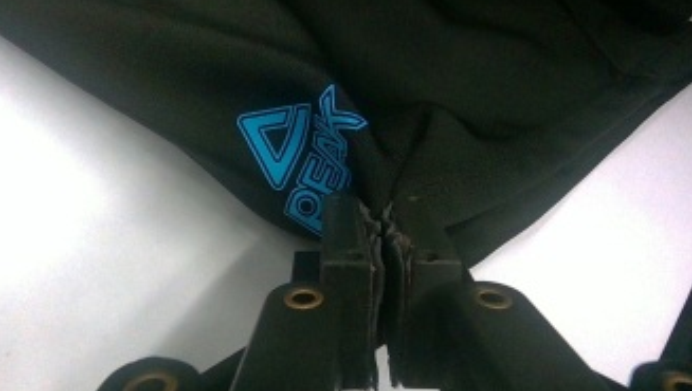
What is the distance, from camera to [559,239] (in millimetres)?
154

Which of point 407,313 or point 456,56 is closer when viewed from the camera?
point 407,313

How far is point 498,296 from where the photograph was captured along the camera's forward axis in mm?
75

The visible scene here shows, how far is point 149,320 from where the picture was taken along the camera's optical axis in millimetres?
121

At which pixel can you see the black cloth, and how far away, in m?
(472, 53), 0.171 m

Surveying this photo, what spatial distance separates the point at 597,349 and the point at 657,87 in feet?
0.346

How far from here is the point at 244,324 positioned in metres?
0.125

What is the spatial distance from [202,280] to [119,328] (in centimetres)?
2.5

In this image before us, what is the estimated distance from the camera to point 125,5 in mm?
128

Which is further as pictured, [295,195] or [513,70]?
[513,70]

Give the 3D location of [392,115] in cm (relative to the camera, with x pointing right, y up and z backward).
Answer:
(1.5, 2.6, -15.1)

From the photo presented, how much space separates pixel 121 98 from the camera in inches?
5.01

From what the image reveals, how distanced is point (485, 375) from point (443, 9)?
151mm

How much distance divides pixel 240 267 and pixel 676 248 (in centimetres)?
14.8

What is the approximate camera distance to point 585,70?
0.584 ft

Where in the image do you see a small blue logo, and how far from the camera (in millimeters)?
(303, 157), 119 millimeters

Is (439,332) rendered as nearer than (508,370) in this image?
No

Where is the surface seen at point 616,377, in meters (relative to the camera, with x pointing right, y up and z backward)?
(0.082, -0.055, -0.140)

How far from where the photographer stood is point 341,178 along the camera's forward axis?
0.119 meters
